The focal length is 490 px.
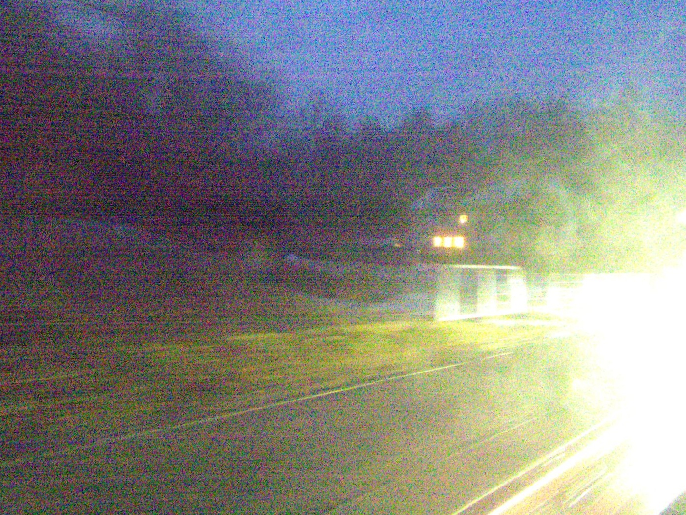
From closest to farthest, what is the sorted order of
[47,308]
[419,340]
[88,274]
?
[47,308], [419,340], [88,274]

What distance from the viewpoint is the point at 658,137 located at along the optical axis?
2885 inches

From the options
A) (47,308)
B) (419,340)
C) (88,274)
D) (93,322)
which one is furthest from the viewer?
(88,274)

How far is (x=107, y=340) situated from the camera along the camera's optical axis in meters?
5.18

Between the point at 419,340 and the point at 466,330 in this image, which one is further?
the point at 466,330

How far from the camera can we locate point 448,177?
104 ft

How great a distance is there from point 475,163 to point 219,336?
2561 centimetres

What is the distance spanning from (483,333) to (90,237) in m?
9.88

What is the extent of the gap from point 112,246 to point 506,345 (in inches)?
350

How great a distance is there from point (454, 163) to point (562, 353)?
24739mm

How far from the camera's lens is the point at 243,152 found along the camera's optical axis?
5918 mm

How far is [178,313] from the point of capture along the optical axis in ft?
23.2

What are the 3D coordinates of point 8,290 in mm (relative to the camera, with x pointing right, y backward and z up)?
(-4520, -6148, -423)

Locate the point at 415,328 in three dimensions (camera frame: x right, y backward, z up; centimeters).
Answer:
(113, -790, -108)

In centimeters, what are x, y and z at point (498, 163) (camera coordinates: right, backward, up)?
(920, -3053, 540)

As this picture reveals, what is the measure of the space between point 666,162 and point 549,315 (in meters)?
74.0

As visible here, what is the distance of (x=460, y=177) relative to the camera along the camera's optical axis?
3147 cm

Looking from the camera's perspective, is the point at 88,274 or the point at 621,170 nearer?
the point at 88,274

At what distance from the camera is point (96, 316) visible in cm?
622

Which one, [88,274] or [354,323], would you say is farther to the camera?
[88,274]

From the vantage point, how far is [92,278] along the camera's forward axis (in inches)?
307

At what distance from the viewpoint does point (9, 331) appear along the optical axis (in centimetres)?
504

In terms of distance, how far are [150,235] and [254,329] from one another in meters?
9.24
